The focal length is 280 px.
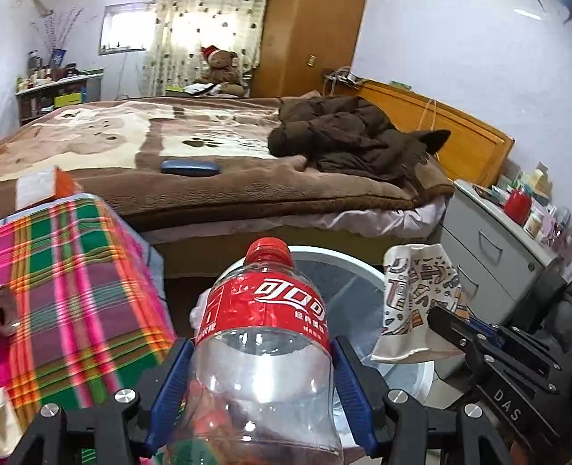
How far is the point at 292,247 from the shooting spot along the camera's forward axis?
344 mm

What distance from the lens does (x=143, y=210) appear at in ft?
1.59

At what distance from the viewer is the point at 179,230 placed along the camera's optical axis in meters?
0.54

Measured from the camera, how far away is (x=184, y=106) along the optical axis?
1.37 meters

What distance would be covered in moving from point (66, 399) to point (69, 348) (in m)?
0.05

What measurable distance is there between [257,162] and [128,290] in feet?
1.97

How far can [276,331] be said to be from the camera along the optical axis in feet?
0.31

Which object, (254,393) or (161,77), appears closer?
(254,393)

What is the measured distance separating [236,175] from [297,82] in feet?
5.18

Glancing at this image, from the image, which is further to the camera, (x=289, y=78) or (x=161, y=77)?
(x=161, y=77)

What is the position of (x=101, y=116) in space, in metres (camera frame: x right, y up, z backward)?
(-0.864, 0.608, -1.033)

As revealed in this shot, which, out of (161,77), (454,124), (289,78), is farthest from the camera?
(161,77)

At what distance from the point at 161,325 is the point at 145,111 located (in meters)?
1.31

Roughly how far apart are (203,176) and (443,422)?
2.167 feet

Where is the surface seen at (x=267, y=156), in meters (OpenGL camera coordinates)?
(-0.054, 0.243, -0.858)

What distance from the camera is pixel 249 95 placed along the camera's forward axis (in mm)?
2463

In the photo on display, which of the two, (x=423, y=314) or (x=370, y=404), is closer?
(x=370, y=404)

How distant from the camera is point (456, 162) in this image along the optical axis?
3.504 feet

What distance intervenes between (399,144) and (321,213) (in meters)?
0.44

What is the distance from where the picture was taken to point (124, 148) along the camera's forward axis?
70.9 centimetres

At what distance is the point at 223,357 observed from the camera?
0.289ft

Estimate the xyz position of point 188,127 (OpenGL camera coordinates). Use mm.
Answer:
(-381, 436, -1012)

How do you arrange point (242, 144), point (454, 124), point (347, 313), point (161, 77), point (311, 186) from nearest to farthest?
point (347, 313) → point (311, 186) → point (242, 144) → point (454, 124) → point (161, 77)
